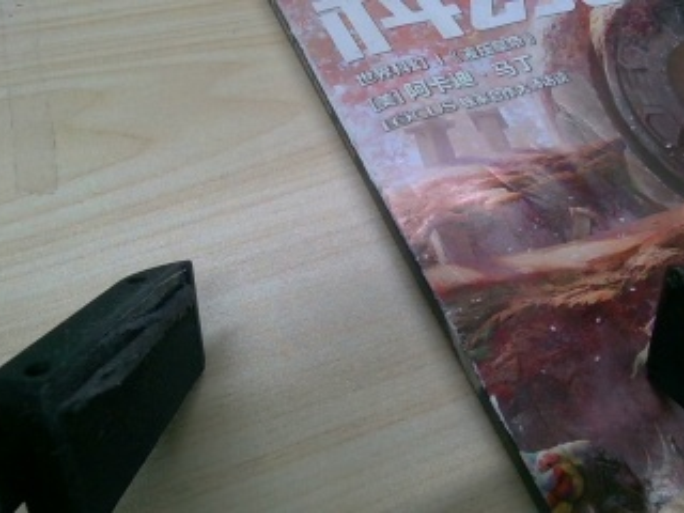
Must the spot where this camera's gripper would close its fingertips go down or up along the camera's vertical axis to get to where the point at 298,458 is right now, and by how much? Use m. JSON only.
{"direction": "down", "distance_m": 0.037}

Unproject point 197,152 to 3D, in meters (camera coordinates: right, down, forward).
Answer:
(-0.041, -0.030, 0.138)

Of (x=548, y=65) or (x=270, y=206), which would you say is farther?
(x=548, y=65)

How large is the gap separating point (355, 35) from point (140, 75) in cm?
6.9

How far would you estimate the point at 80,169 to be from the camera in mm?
135

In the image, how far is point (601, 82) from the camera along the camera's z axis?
0.462 feet

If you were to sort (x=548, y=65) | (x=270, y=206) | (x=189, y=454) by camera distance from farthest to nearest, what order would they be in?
(x=548, y=65), (x=270, y=206), (x=189, y=454)

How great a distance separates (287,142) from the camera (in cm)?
13.1

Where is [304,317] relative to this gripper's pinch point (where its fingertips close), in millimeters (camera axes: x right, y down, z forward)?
(-29, 7, 1)

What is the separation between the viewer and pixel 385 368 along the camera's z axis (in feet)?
0.320

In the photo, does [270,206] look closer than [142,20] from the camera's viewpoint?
Yes

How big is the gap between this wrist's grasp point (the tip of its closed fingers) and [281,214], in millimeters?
39

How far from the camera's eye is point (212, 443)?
0.319 feet

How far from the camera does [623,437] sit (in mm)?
86

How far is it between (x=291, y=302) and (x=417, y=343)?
0.034 metres

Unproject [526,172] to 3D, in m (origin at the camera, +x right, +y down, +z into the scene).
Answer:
(0.049, -0.022, 0.119)

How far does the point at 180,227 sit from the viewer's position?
0.127 metres

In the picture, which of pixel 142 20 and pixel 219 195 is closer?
pixel 219 195

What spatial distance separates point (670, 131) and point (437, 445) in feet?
0.380

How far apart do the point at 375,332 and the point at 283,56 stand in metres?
0.104

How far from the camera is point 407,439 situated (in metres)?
0.092

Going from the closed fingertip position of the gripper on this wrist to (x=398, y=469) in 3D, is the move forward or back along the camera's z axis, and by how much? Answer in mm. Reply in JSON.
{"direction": "back", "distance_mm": 23}

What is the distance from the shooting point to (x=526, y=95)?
13.7 cm

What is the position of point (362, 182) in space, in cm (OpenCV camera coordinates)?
(0.6, -1.9, 12.3)

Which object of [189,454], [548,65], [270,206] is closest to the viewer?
[189,454]
